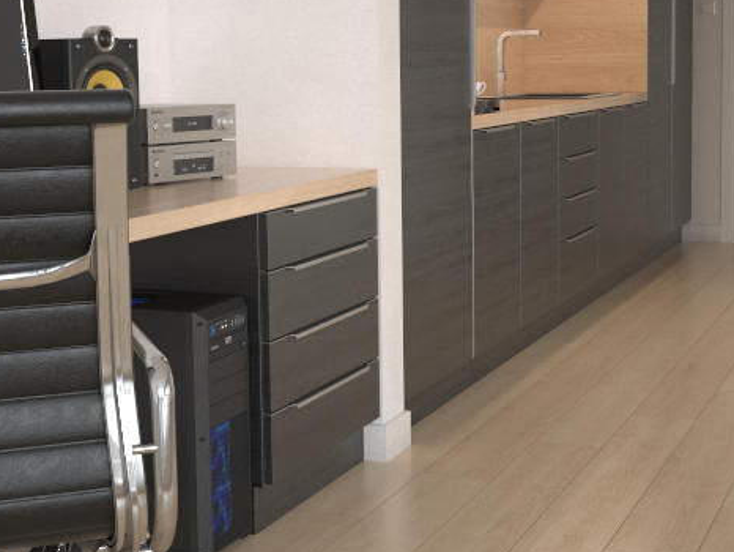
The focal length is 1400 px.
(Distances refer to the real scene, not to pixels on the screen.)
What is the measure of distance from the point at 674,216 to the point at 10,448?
6023 mm

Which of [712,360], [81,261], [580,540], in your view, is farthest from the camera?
[712,360]

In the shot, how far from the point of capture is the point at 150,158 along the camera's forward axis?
306 cm

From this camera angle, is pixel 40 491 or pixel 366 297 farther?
pixel 366 297

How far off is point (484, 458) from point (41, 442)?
6.87 ft

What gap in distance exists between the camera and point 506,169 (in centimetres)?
452

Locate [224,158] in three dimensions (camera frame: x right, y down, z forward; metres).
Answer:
(-0.33, -0.28, 3.25)

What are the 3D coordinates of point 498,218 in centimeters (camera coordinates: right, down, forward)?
(42, -18, 446)

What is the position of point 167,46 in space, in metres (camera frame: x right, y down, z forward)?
(-0.53, -0.61, 3.67)

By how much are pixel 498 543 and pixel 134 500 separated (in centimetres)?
146

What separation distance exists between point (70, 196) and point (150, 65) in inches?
81.8

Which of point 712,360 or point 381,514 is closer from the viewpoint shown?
point 381,514

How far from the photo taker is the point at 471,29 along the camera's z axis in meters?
4.13

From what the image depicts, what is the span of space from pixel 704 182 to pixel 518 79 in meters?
1.59

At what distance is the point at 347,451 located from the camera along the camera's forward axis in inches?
138

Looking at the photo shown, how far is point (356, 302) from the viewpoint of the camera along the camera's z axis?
11.2 feet

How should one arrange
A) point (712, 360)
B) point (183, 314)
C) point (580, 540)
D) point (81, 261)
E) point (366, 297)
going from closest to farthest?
point (81, 261)
point (183, 314)
point (580, 540)
point (366, 297)
point (712, 360)

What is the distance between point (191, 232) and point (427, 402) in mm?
1272

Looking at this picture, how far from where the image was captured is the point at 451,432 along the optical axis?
388 centimetres

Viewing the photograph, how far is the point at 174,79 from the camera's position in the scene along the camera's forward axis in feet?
12.1

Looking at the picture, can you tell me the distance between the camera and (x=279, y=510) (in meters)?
3.17

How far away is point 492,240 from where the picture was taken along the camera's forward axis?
4407 mm
